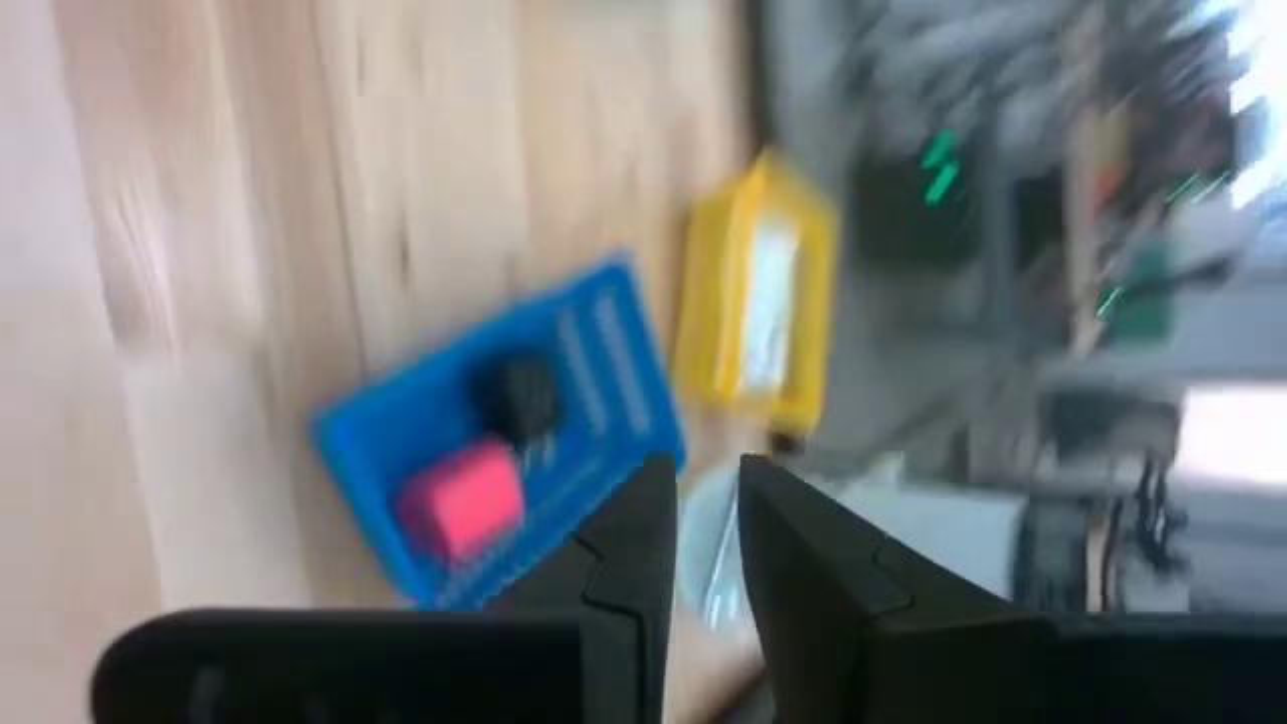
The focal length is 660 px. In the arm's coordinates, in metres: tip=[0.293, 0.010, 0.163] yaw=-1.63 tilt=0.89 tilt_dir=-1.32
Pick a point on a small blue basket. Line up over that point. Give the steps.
Small blue basket: at (405, 423)
Going straight down, the gripper lands at: (281, 375)
Gap right in the image: about 0.046 m
Gap up in the image: about -0.024 m
Image right, in the arm's axes = (cos(yaw), sin(yaw)) = (cos(-1.63), sin(-1.63)) = (-0.059, -0.998)
Image up, in the arm's axes = (-sin(yaw), cos(yaw)) = (0.998, -0.059)
Move = gap right * image right + gap up * image up = 0.046 * (-0.059, -0.998) + (-0.024) * (0.998, -0.059) = (-0.027, -0.044) m
Target = tip + move = (0.293, 0.010) + (-0.027, -0.044) = (0.266, -0.034) m
Length of the move = sqrt((-0.027)^2 + (-0.044)^2) = 0.052 m
Lined up to begin with (within 0.02 m)? 0.052 >= 0.02, so no
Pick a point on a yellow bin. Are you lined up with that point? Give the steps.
Yellow bin: at (753, 340)
Going straight down, the gripper lands at: (281, 375)
Gap right in the image: about 0.261 m
Gap up in the image: about -0.002 m
Image right, in the arm's axes = (cos(yaw), sin(yaw)) = (cos(-1.63), sin(-1.63)) = (-0.059, -0.998)
Image up, in the arm's axes = (-sin(yaw), cos(yaw)) = (0.998, -0.059)
Move = gap right * image right + gap up * image up = 0.261 * (-0.059, -0.998) + (-0.002) * (0.998, -0.059) = (-0.017, -0.260) m
Target = tip + move = (0.293, 0.010) + (-0.017, -0.260) = (0.276, -0.250) m
Length of the move = sqrt((-0.017)^2 + (-0.260)^2) = 0.261 m
Lined up (within 0.02 m)? 0.261 >= 0.02, so no
